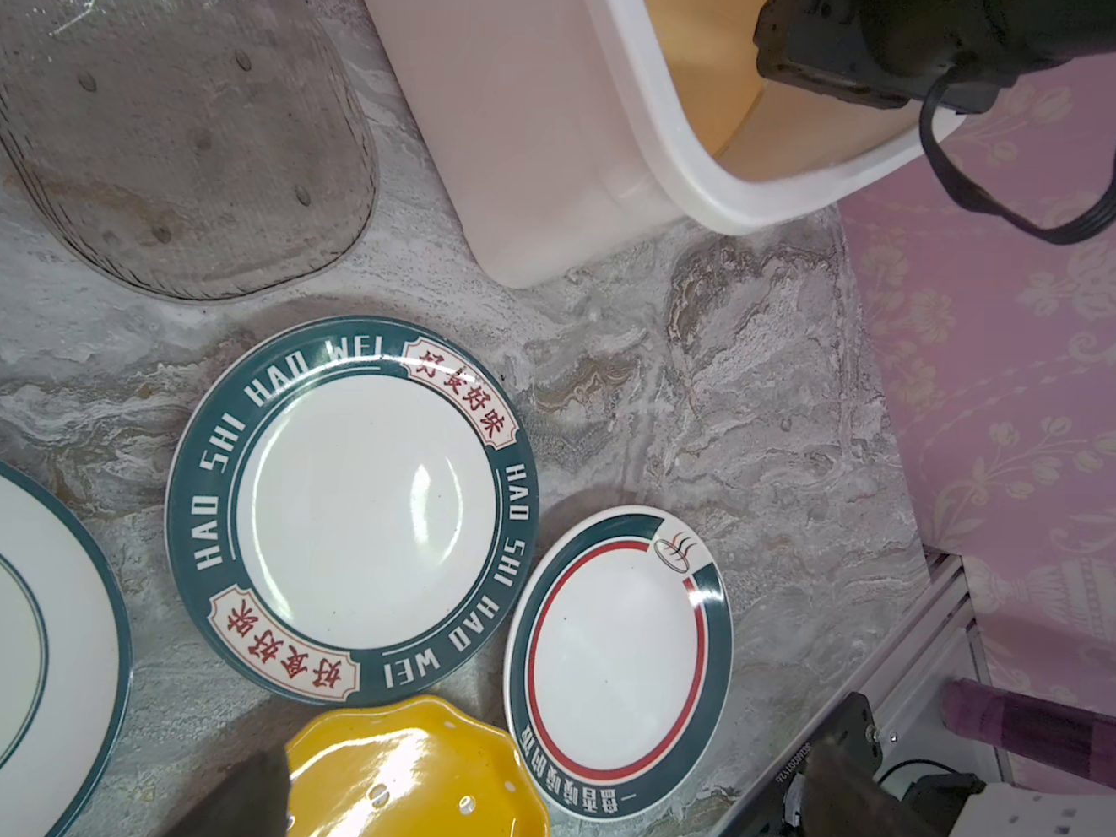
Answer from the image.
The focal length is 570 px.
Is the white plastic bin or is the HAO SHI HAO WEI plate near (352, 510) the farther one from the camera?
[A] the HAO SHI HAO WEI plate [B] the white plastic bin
[A] the HAO SHI HAO WEI plate
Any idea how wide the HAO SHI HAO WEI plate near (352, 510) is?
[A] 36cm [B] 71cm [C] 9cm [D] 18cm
[D] 18cm
